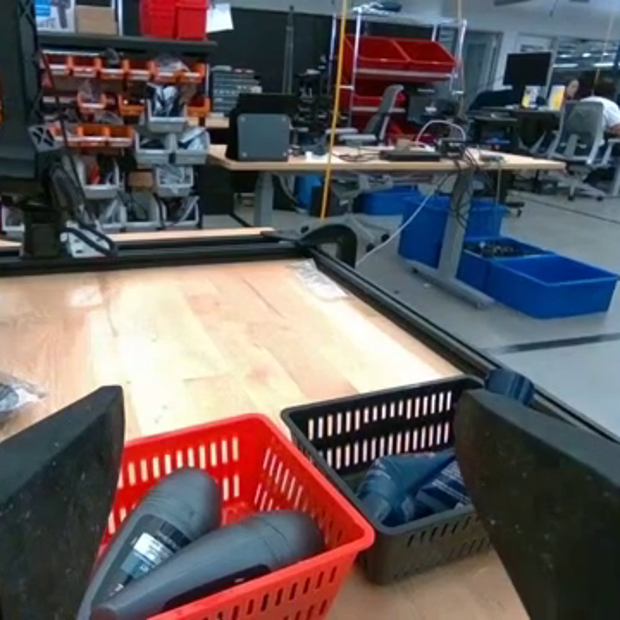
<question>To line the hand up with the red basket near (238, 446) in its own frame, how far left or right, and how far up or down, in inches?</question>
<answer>left 0.3 in and down 5.2 in</answer>
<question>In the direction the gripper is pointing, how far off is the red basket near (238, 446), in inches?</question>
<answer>7.1 in</answer>
